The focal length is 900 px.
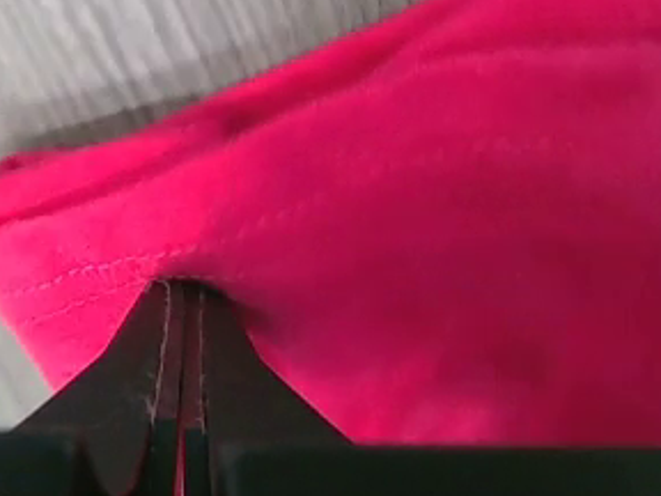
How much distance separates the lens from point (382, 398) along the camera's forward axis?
15.1 cm

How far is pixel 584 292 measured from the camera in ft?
0.46

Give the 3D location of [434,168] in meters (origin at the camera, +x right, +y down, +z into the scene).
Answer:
(0.015, -0.011, 0.132)

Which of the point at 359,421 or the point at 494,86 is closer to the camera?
the point at 494,86

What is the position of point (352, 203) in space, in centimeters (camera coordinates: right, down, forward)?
(0.3, -0.7, 13.6)

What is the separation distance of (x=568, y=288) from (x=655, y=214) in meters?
0.02

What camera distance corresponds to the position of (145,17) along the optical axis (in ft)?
0.44

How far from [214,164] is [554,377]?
0.06 m

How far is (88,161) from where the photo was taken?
0.14 m

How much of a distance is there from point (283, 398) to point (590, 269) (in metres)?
0.06

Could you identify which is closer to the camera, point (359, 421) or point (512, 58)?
point (512, 58)

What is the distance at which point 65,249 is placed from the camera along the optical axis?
0.477 ft

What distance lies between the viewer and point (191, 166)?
135mm

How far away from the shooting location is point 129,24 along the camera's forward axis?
0.447ft

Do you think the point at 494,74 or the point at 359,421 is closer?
the point at 494,74

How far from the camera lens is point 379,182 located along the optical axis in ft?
0.44

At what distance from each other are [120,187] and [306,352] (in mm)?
40

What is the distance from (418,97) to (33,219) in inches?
2.58

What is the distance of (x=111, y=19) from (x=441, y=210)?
59 millimetres

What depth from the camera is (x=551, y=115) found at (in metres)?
0.13

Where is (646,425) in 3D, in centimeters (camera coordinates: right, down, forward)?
(4.6, 2.6, 14.3)
